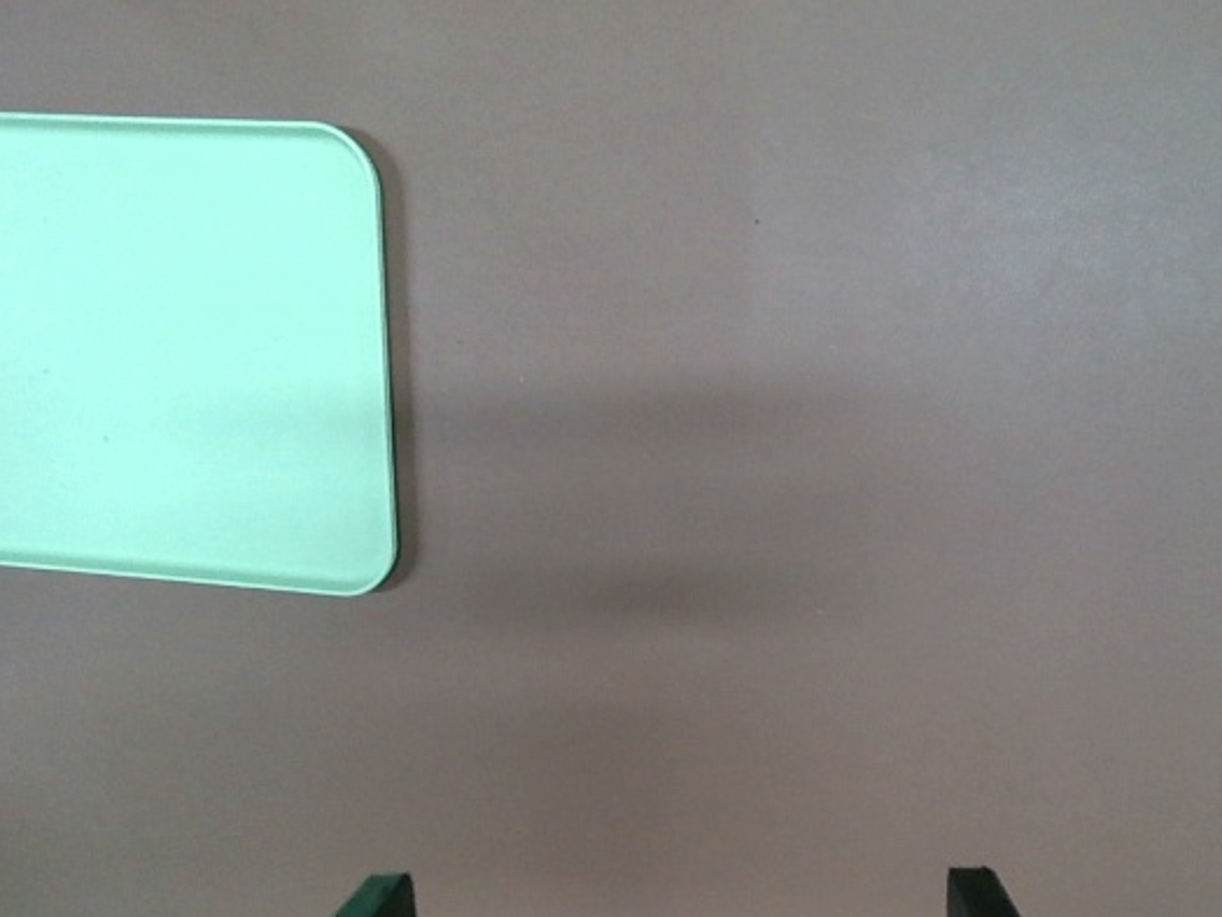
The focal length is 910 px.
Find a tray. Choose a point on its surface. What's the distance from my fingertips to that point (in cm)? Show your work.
Where the fingertips would meet: at (683, 883), depth ≈ 16.4 cm
Tray: at (190, 358), depth ≈ 53.0 cm
Ahead = object depth - fingertip depth = 53.0 - 16.4 = 36.6 cm
Right of the fingertips ≈ -31.7 cm
Down from the fingertips ≈ -17.6 cm
Total distance = √(ahead² + right² + down²) = √(36.6² + (-31.7)² + (-17.6)²) = 51.5 cm
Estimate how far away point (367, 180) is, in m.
0.490
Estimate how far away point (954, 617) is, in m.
0.510
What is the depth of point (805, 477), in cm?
50.2
